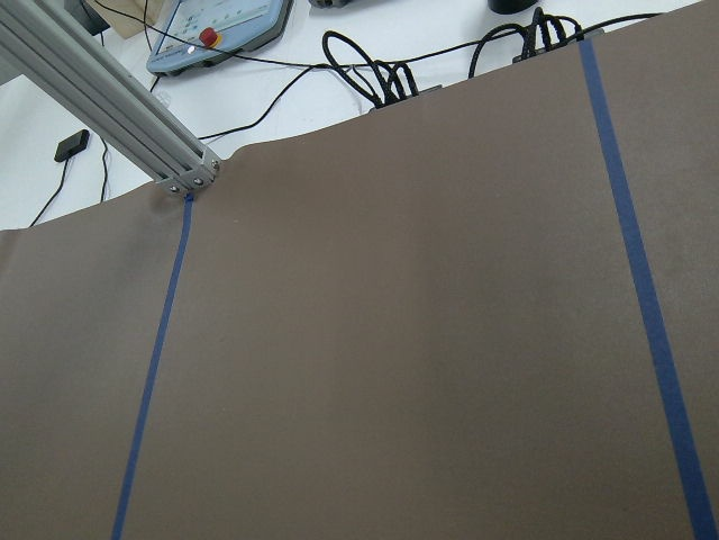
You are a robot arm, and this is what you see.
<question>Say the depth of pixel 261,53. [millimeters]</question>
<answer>804 mm.</answer>
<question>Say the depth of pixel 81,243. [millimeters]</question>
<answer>617 mm.</answer>
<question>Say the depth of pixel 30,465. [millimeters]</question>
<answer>479 mm.</answer>
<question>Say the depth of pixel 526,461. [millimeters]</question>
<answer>298 mm.</answer>
